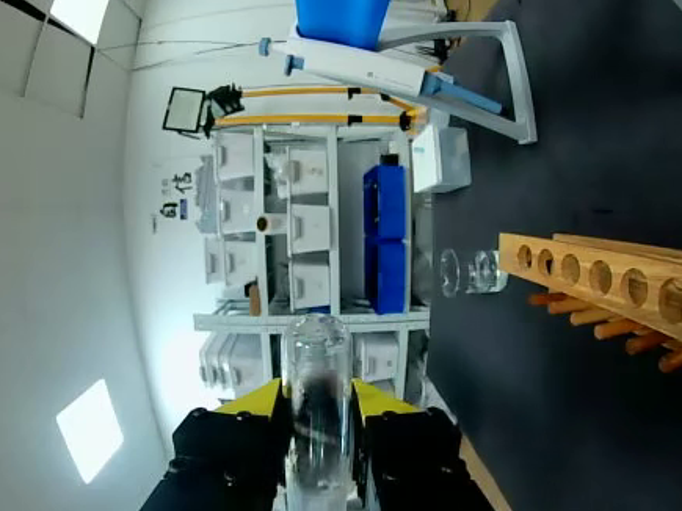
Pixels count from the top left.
### Estimate depth: the surface at (149, 32).
It's roughly 210 cm from the lens.

### Find the real distance, not the image one, between the surface at (287, 220) and the tube located at (320, 416).
approx 166 cm

### Which of the surface at (334, 206) and the tube located at (320, 416) is at the front, depth-wise?
the tube located at (320, 416)

### What is the depth value of the surface at (287, 220)?
The depth is 175 cm.

